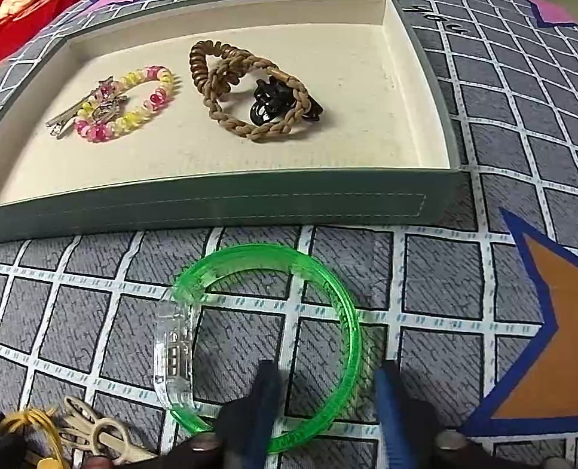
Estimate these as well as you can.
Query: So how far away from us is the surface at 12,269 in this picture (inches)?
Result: 6.3 in.
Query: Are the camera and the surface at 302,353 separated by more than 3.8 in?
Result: Yes.
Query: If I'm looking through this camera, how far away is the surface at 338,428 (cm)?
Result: 11.1 cm.
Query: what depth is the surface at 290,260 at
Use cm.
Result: 14.2 cm.
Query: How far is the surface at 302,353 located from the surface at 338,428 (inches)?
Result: 1.2 in.
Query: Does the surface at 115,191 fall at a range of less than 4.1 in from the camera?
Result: No.
